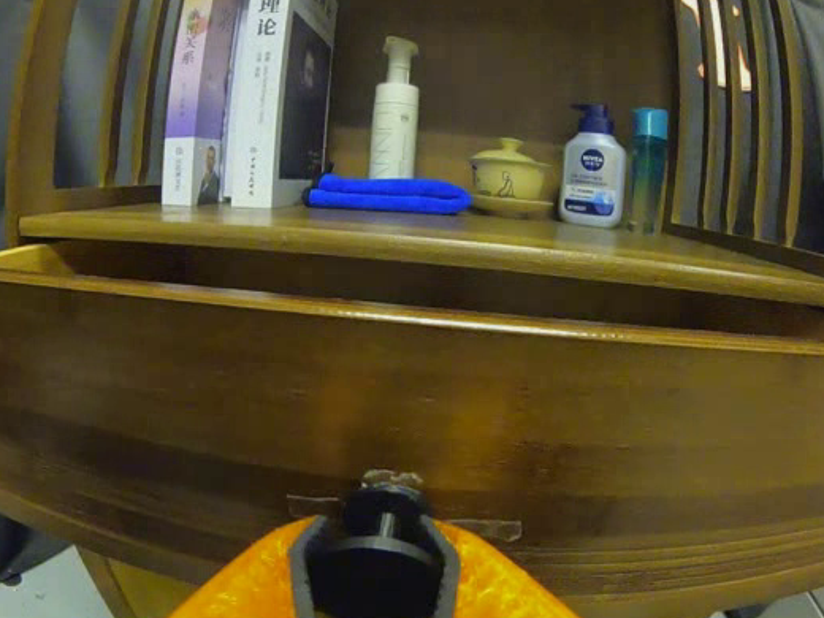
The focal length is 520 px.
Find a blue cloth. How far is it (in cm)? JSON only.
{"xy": [408, 194], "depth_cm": 42.2}
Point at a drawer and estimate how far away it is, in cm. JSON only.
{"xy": [154, 392], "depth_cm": 15.6}
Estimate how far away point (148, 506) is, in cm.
17.0
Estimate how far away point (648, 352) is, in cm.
13.6
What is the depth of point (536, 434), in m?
0.149
